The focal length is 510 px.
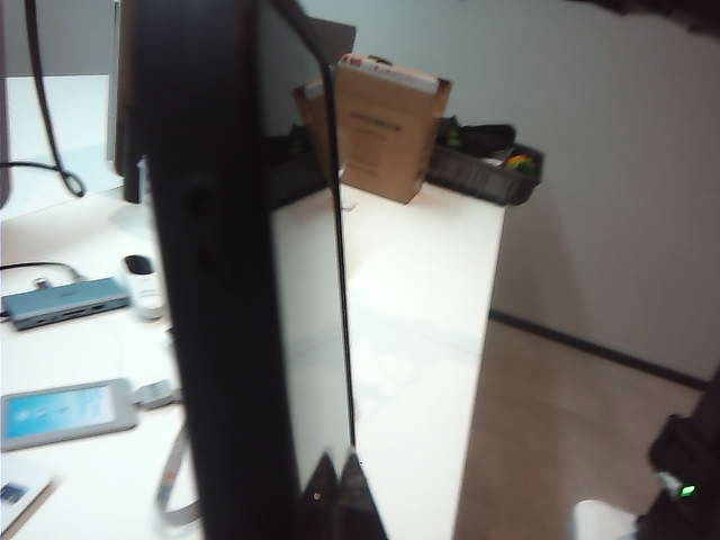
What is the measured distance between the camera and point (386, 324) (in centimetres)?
73.8

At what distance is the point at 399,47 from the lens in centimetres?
207.0

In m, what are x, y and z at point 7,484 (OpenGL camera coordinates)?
(-0.275, -0.162, -0.386)

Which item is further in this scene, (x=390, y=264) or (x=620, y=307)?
(x=620, y=307)

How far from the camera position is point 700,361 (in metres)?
2.15

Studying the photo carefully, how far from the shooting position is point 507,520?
138.9 centimetres

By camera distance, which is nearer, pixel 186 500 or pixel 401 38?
pixel 186 500

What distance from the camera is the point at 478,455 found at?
1582 mm

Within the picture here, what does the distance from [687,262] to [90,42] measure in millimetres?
2833

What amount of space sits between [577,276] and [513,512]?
111.3cm

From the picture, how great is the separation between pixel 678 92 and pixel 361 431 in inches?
74.14

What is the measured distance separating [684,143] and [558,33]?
2.013 feet

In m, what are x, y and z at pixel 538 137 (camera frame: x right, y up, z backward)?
(0.669, 0.530, -2.032)

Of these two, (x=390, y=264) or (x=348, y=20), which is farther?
(x=348, y=20)

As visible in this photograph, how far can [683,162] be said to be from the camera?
1.90 m

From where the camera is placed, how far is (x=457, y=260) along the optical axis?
3.353 ft

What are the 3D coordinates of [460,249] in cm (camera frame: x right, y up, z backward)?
(19.3, 4.7, -107.9)

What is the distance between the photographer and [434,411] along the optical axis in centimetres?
59.2

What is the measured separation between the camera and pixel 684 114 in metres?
1.85

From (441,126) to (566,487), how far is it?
1.16 meters

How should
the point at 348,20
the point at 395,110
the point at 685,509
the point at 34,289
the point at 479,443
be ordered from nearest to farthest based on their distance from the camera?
the point at 685,509, the point at 34,289, the point at 395,110, the point at 479,443, the point at 348,20

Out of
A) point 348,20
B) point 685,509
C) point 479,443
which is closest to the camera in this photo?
point 685,509

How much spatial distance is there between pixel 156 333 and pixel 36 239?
0.902 ft
